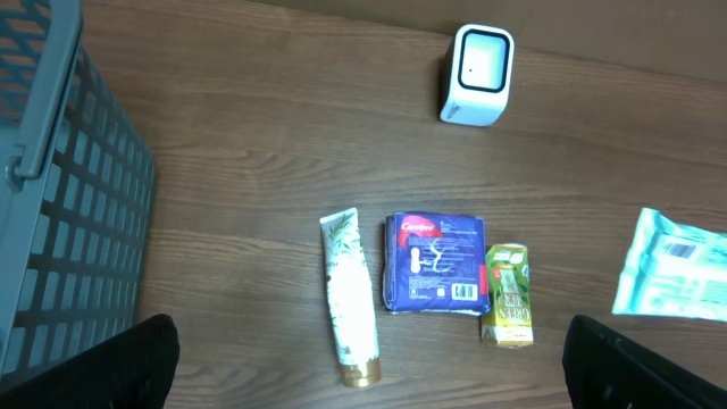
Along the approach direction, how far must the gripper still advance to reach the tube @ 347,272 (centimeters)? 29.6cm
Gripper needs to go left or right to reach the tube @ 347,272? left
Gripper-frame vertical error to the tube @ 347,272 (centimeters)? down by 19.7cm
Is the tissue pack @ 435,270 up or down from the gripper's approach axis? down
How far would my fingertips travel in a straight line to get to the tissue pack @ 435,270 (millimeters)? 375mm
